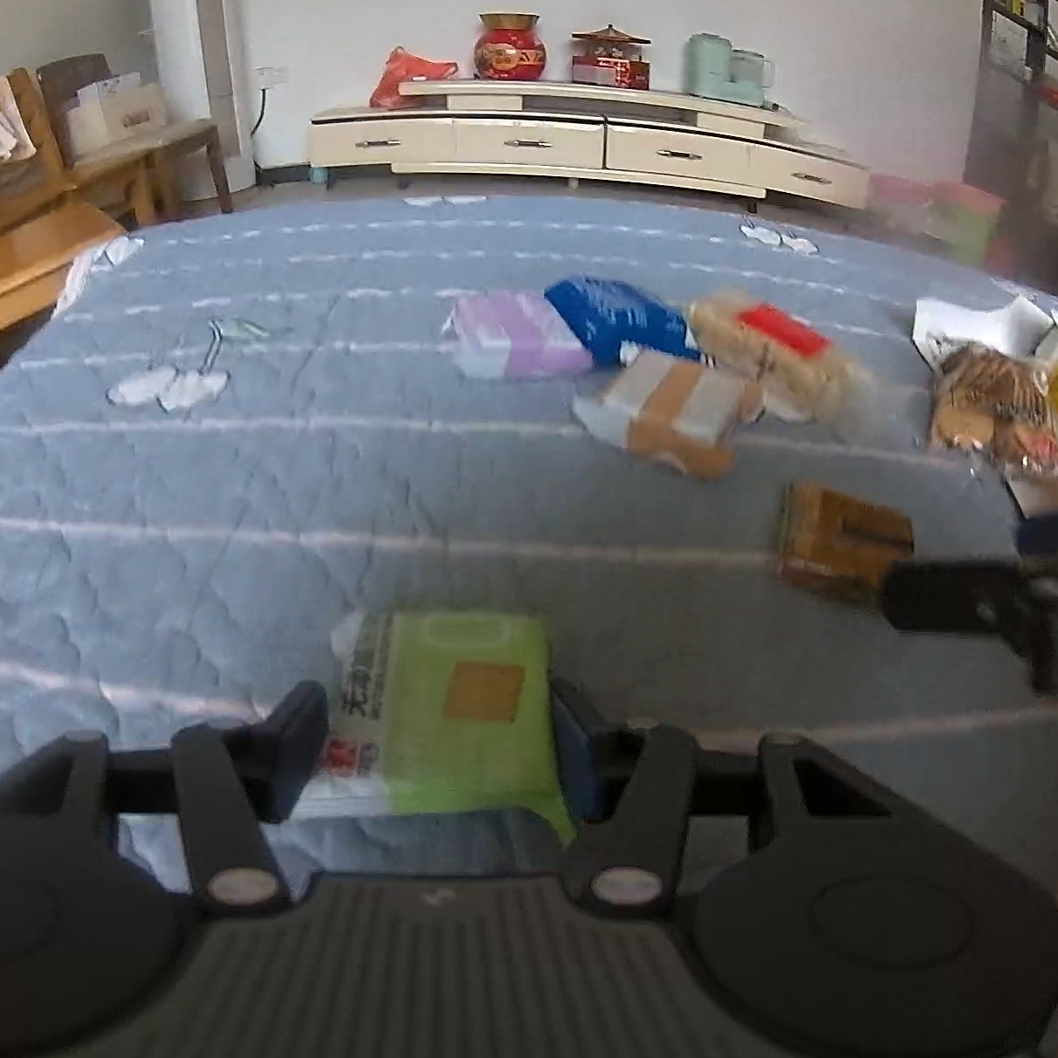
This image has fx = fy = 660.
How wide is the pale purple packet at <511, 334>, so I know how far to open the claw? No need to be exact. Use a full sentence. The span of the pale purple packet at <511, 334> from edge to edge is 0.05 m.
I'm wondering how far the pale purple packet at <511, 334> is from the blue packet at <608, 315>. No need to be exact. Use a full sentence. The real-world distance between the blue packet at <608, 315> and the pale purple packet at <511, 334> is approximately 0.04 m.
